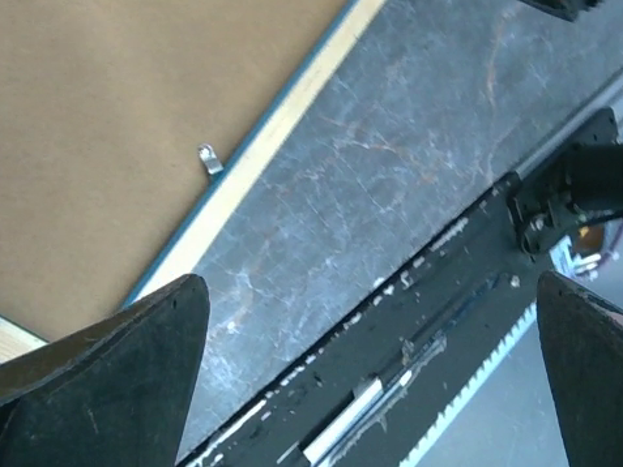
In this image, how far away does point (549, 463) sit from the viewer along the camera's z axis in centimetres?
51.5

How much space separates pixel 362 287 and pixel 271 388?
86 mm

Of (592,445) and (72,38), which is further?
(72,38)

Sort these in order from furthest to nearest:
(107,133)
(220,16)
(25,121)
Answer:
1. (220,16)
2. (107,133)
3. (25,121)

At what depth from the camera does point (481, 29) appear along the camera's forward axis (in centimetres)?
43.1

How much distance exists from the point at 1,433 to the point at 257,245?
0.255m

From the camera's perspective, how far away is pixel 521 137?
0.469 meters

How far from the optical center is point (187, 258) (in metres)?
0.297

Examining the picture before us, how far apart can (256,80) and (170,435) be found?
0.764ft

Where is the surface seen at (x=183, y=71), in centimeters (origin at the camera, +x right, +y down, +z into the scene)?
(-6.4, -8.3, 29.4)

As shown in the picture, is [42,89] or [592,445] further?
[42,89]

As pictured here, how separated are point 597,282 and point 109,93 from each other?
49.4 cm

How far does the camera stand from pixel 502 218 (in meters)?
0.455

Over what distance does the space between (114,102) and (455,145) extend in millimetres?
248

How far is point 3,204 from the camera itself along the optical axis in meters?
0.253

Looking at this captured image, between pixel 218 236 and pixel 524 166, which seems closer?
pixel 218 236

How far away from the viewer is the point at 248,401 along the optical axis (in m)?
0.330

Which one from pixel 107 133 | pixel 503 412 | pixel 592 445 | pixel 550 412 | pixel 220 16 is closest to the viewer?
pixel 592 445

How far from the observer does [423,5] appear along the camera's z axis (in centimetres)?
39.2

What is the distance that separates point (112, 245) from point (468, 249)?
0.264 metres

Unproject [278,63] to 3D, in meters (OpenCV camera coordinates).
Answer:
(-0.018, -0.099, 0.327)

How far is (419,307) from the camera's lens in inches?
15.87

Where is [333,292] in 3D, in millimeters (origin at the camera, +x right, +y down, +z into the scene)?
(15, 37, 359)
